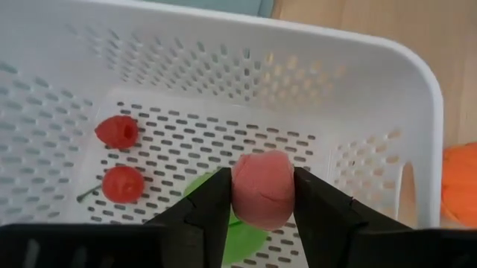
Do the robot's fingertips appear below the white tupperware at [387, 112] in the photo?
Yes.
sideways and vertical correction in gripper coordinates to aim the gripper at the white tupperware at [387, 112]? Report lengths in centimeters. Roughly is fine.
Go 6 cm right and 3 cm up.
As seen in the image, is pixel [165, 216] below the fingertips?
Yes.
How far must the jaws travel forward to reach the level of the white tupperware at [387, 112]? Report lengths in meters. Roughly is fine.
0.01 m more.
